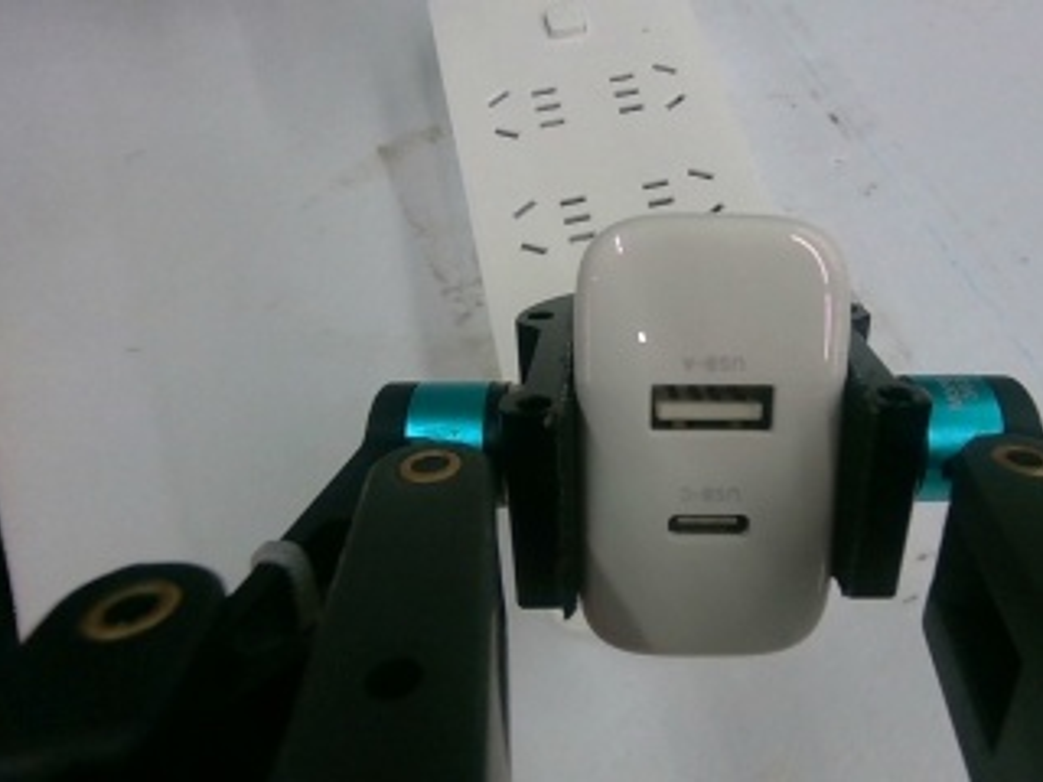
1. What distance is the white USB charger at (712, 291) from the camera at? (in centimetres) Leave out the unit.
9.0
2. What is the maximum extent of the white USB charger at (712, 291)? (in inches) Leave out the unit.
2.3
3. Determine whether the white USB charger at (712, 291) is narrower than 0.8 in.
no
